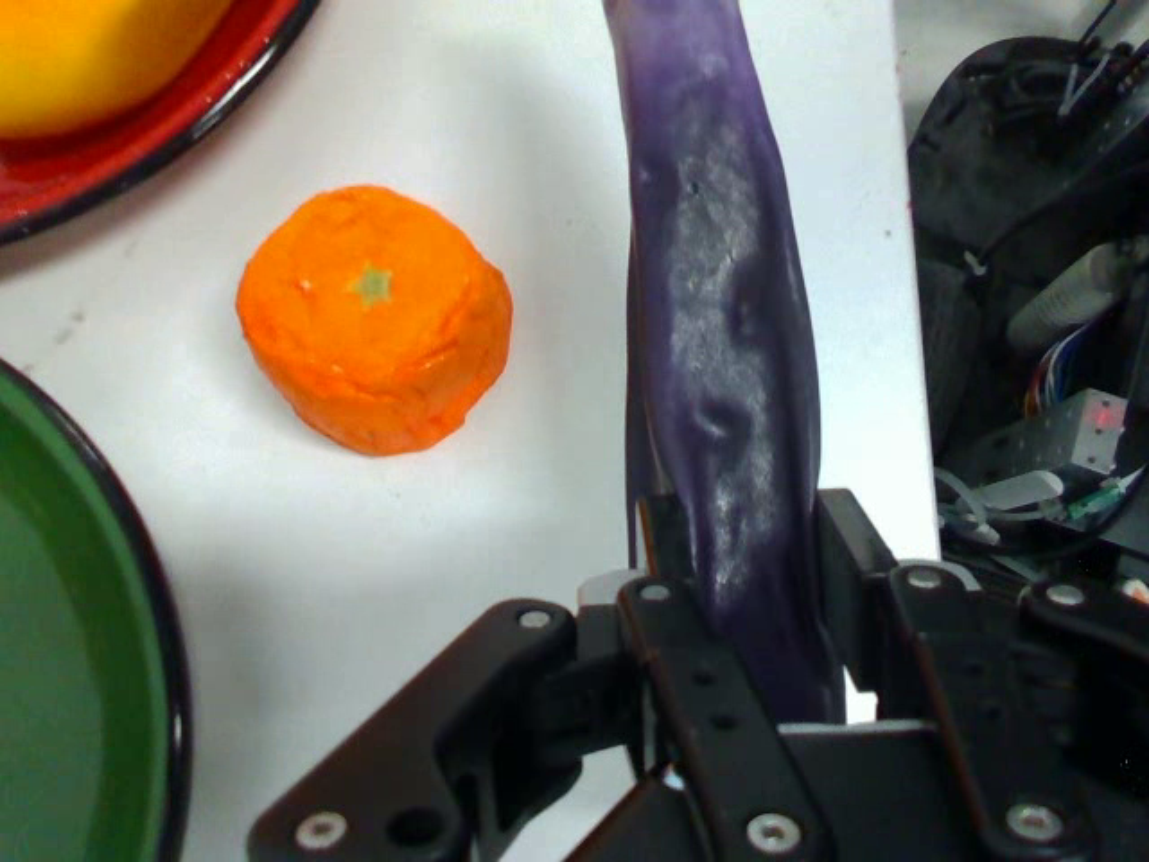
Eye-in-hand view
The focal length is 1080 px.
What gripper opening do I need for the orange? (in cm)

My estimate is 6.3 centimeters.

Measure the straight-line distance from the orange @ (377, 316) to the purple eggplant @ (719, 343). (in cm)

That's roughly 8.0 centimeters.

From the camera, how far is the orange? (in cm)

Approximately 23.6 centimeters.

